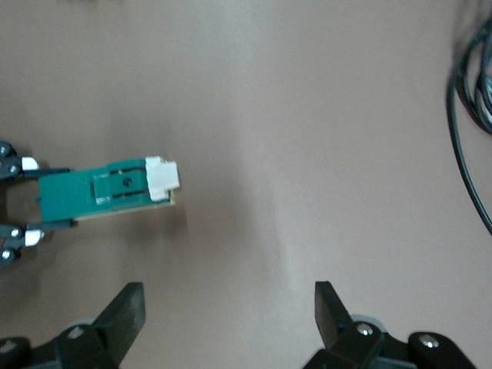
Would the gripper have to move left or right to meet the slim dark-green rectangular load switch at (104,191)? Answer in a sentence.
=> That's left.
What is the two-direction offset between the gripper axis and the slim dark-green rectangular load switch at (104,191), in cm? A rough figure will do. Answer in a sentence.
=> Shift 12 centimeters to the left and 4 centimeters up.
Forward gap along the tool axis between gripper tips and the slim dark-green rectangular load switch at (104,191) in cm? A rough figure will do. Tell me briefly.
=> Still 12 centimeters.
